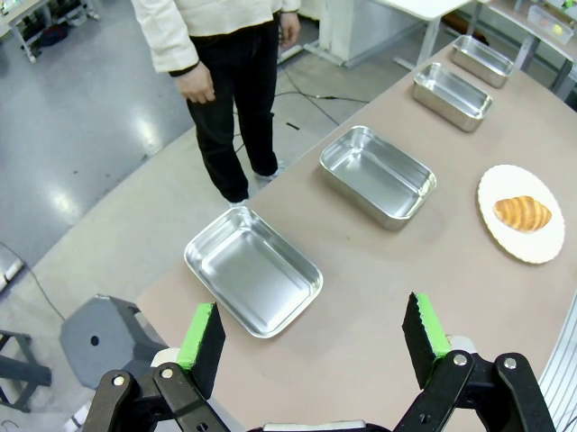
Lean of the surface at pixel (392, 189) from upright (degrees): 88
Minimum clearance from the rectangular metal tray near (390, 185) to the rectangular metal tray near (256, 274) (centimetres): 12
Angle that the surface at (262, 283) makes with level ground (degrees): 2
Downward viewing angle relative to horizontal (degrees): 61
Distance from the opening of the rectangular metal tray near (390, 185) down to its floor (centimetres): 5
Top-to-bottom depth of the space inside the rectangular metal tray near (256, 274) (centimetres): 5
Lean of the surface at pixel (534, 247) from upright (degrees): 86
